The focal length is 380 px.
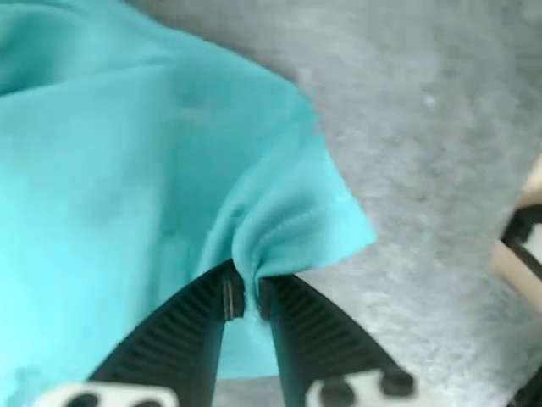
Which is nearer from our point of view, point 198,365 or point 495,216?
point 198,365

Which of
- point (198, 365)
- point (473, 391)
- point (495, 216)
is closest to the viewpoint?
point (198, 365)

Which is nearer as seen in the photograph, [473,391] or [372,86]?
[372,86]

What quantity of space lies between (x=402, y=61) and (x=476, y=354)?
0.144 metres

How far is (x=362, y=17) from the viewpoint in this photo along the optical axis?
0.284 ft

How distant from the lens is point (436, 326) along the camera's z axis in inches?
6.26

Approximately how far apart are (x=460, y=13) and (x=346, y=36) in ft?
0.083

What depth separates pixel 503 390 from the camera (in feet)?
0.636

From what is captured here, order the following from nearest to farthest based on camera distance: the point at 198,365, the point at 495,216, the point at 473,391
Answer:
the point at 198,365
the point at 495,216
the point at 473,391

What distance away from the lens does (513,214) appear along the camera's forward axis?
0.123m

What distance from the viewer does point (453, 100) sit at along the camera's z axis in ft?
0.324

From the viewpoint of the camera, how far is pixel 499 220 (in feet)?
0.407

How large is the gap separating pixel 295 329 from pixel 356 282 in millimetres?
52

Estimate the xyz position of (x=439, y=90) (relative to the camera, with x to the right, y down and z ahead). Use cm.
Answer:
(4.4, -2.8, 9.7)

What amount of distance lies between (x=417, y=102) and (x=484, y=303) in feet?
0.314

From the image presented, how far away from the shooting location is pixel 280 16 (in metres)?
0.086

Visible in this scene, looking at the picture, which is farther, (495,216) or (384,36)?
(495,216)

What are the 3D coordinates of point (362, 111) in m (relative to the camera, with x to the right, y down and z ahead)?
(0.026, -0.023, 0.100)

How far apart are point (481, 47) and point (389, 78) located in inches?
0.85

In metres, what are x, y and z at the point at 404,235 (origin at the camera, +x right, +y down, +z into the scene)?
(0.046, 0.012, 0.127)

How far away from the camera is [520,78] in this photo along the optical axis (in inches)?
3.76

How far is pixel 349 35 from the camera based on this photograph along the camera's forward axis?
0.291 ft

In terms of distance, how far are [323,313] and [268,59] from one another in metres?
0.066
